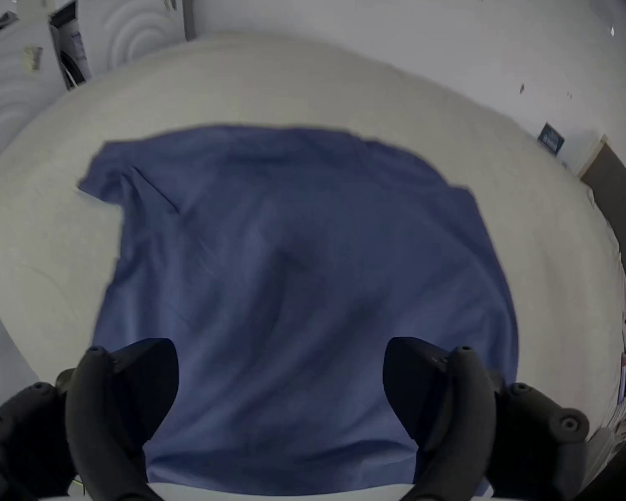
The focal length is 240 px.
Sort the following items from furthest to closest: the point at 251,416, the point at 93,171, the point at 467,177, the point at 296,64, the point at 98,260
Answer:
the point at 296,64 → the point at 467,177 → the point at 93,171 → the point at 98,260 → the point at 251,416

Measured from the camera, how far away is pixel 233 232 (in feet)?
0.674

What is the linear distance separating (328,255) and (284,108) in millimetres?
265

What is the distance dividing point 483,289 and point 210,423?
0.287 m

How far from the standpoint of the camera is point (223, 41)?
581 millimetres

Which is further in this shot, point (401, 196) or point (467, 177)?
point (467, 177)

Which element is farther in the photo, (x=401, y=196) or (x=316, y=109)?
(x=316, y=109)

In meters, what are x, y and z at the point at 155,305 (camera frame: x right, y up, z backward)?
(-0.125, -0.047, -0.158)

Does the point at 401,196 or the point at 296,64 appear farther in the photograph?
the point at 296,64

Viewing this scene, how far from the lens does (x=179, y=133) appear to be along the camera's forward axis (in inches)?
9.57

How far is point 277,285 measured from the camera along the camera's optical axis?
0.190 meters

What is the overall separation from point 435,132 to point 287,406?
48.7 centimetres

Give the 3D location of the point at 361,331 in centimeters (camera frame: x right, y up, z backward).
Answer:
(4.0, -6.5, -18.3)

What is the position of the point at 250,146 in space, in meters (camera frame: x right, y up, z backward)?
(-0.069, 0.117, -0.242)

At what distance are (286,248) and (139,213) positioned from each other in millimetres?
152

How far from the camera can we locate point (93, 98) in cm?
29.4

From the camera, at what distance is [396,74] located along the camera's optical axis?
1.989 ft

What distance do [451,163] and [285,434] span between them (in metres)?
0.415

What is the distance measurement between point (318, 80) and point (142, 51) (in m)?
0.813

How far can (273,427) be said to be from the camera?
0.445 ft

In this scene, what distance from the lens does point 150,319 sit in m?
0.152

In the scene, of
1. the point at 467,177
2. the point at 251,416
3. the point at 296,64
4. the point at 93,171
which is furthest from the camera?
the point at 296,64

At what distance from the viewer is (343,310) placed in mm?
189
